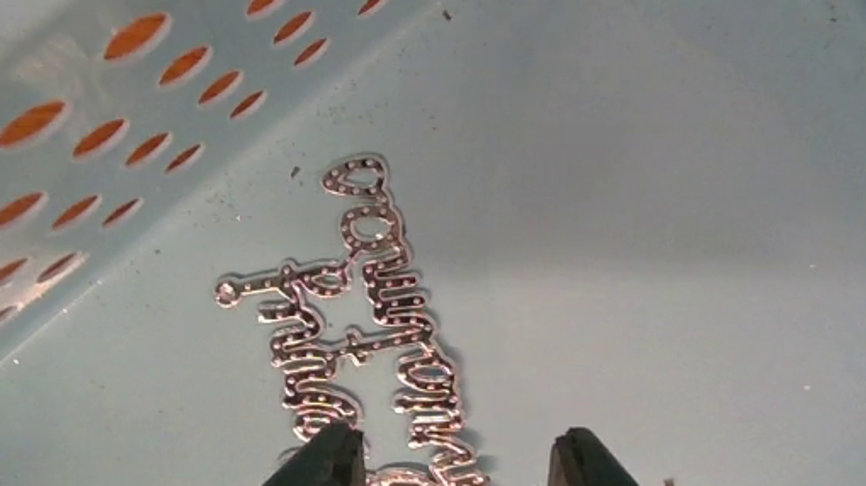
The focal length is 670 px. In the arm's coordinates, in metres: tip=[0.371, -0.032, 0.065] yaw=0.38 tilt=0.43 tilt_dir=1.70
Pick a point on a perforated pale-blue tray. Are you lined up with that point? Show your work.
Perforated pale-blue tray: at (669, 68)
Spot straight below the gripper: (439, 356)
Error right in the picture: about 0.051 m
Error up in the picture: about 0.064 m
Picture right, in the arm's axes = (cos(yaw), sin(yaw)) = (cos(0.38), sin(0.38)) = (0.929, 0.371)
Picture up, in the arm's axes = (-sin(yaw), cos(yaw)) = (-0.371, 0.929)
Move = error right * picture right + error up * picture up = 0.051 * (0.929, 0.371) + 0.064 * (-0.371, 0.929) = (0.024, 0.078) m
Goal = tip + move = (0.371, -0.032) + (0.024, 0.078) = (0.395, 0.046) m
Length of the move = sqrt(0.024^2 + 0.078^2) = 0.082 m
Lined up (within 0.02 m)? 0.082 >= 0.02, so no
